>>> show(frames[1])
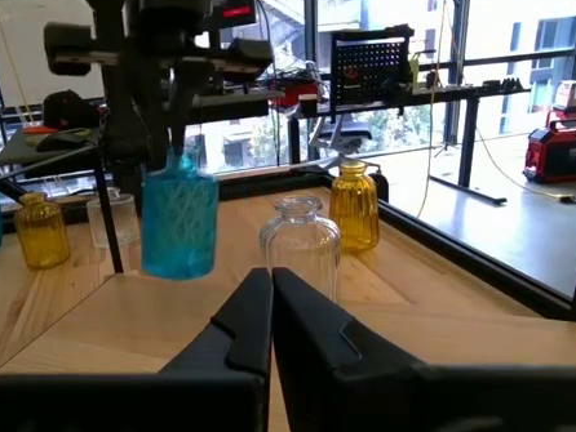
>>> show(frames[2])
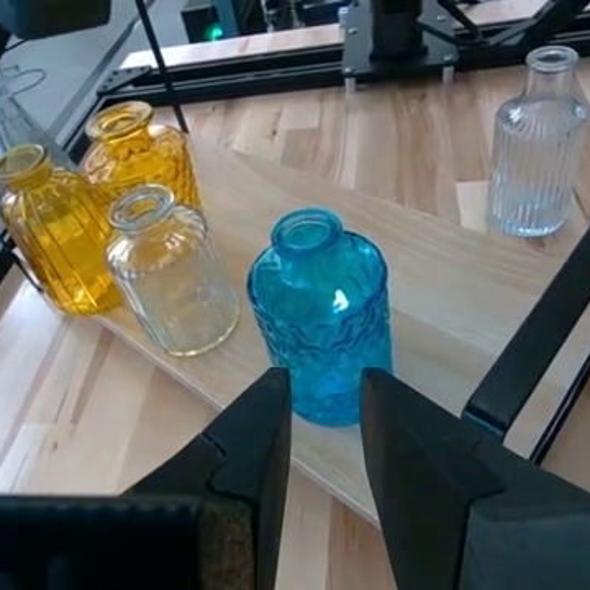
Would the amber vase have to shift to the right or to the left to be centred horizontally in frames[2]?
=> right
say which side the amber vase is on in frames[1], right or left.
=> left
